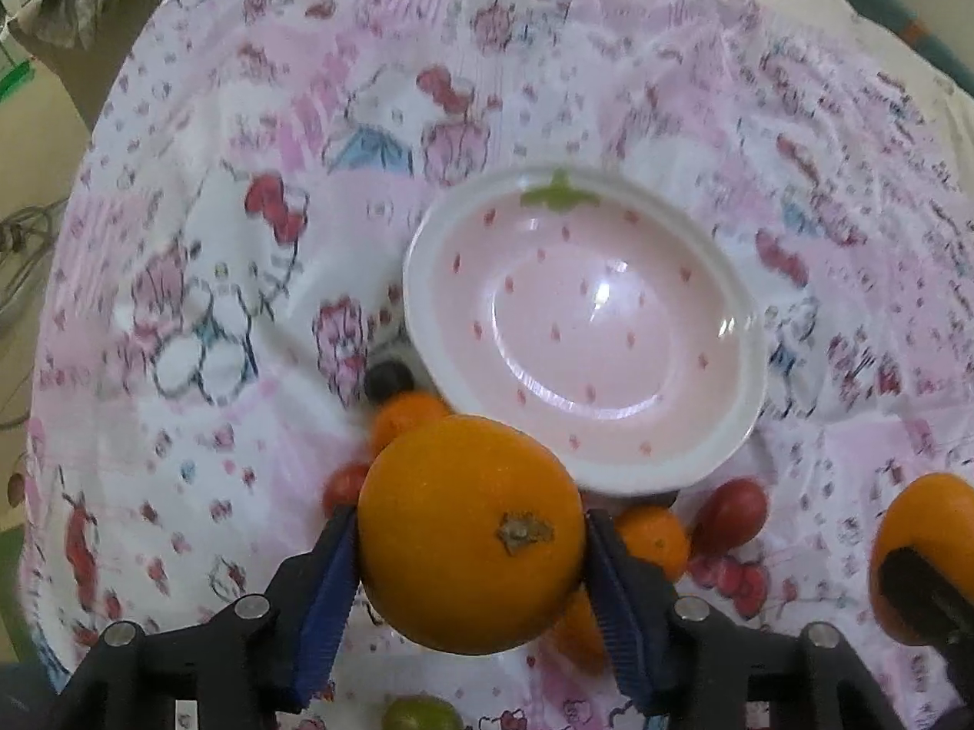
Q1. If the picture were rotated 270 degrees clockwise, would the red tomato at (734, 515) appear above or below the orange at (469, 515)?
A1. Above

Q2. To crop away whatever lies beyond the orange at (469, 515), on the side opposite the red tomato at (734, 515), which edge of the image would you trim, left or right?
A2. Left

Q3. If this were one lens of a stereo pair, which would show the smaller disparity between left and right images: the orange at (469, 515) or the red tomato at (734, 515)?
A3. The red tomato

